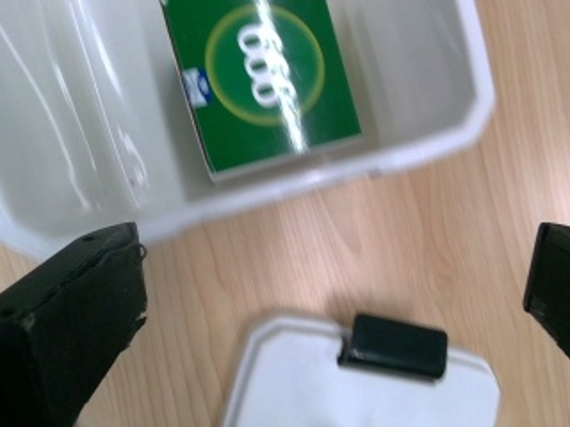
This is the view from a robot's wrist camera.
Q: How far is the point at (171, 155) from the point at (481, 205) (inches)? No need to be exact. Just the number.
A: 9
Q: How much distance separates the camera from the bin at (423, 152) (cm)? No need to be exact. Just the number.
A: 27
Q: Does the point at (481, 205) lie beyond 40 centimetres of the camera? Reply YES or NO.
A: NO
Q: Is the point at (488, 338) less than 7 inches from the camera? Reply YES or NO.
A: NO
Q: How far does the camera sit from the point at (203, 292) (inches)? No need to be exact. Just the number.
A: 10
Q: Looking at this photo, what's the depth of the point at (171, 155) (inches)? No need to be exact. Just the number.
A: 10
